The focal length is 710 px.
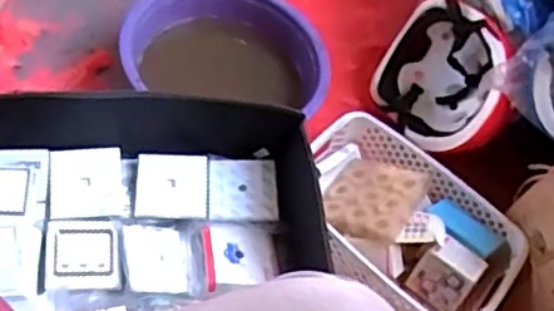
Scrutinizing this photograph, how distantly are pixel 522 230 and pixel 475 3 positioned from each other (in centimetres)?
32.1

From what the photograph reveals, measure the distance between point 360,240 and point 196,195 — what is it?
0.713ft

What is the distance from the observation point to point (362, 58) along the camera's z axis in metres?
1.201

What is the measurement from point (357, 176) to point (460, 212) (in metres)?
0.143

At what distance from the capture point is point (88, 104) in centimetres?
81.3

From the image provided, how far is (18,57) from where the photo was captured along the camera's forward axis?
41.55 inches

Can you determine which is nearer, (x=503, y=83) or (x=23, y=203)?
(x=23, y=203)

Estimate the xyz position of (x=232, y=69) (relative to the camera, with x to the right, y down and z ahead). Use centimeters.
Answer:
(-7.2, -13.6, 114.0)

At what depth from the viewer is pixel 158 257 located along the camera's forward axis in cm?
82.6

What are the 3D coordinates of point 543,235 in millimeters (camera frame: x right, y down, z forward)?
(329, 100, 919)

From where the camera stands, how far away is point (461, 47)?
42.37 inches

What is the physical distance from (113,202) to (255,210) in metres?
0.173

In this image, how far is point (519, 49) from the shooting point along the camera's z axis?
94.8 centimetres

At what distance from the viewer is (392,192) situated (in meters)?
0.958

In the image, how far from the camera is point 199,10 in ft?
3.567

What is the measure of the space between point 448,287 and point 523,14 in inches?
15.08

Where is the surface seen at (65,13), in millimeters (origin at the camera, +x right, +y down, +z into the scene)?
(-346, -233, 1149)

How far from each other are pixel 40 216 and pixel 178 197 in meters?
0.166

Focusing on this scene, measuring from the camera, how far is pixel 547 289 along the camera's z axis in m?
0.891
